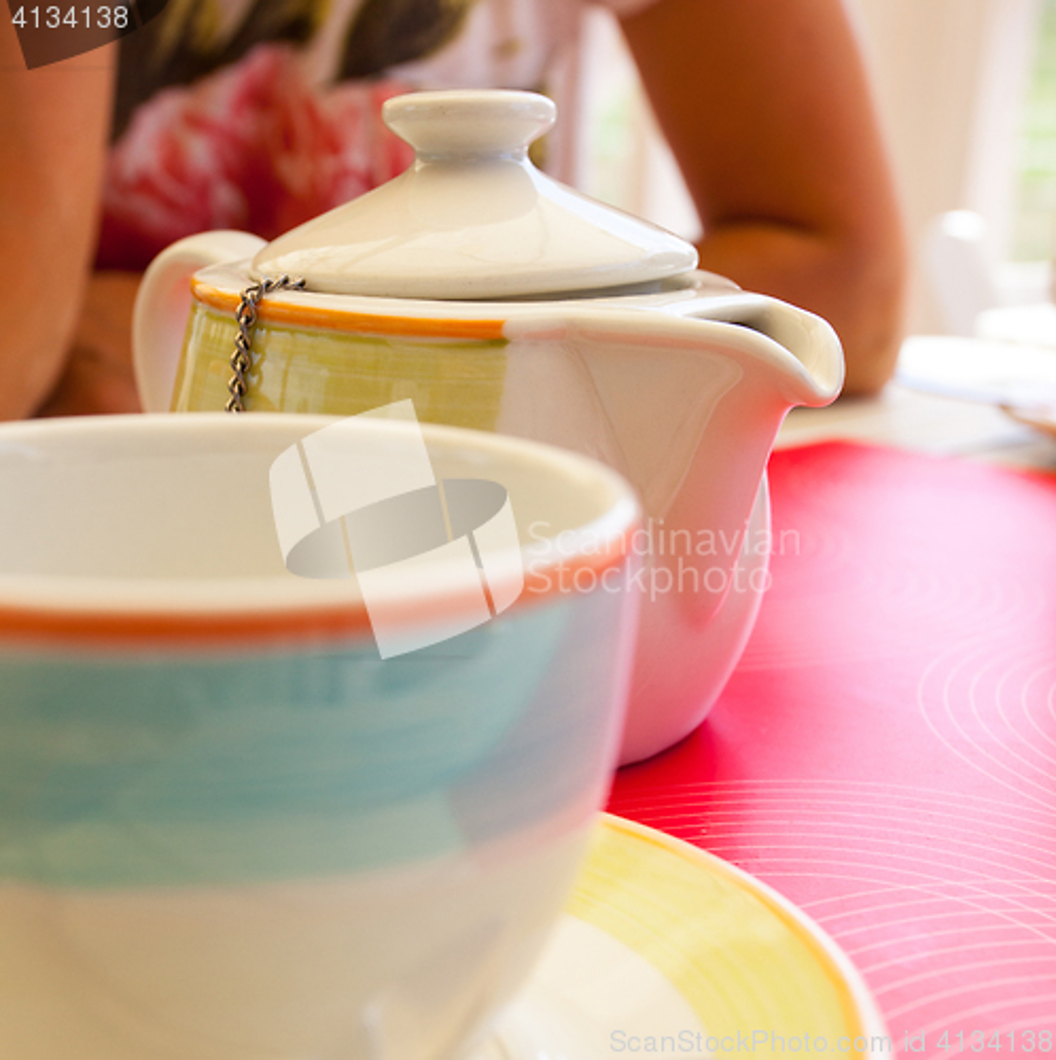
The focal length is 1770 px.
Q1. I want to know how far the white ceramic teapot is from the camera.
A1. Roughly 34.7 centimetres

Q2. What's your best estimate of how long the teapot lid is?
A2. Roughly 9.1 centimetres

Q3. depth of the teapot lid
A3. Roughly 38.4 centimetres

